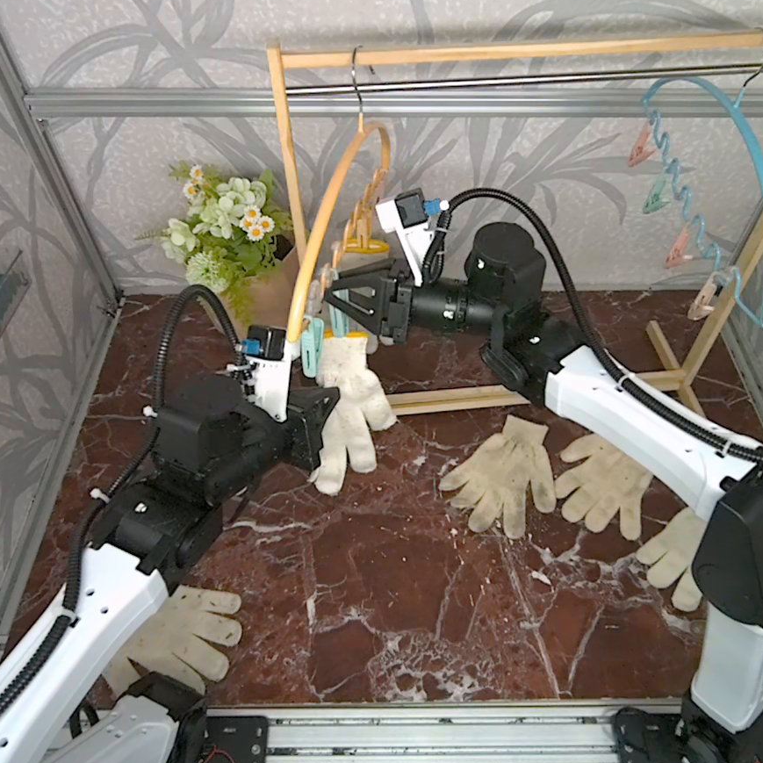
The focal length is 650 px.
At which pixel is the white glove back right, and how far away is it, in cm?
(493, 481), 97.1 cm
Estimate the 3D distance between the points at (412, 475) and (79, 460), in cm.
51.8
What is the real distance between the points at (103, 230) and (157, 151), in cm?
20.5
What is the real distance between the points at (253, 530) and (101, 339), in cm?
53.2
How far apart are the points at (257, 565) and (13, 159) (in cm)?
70.4
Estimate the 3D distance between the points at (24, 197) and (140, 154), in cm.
18.6
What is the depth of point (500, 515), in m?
0.942
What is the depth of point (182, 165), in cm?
96.8
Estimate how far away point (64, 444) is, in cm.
107.4
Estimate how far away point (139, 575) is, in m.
0.489
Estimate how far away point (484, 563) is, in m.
0.896
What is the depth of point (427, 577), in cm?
88.6
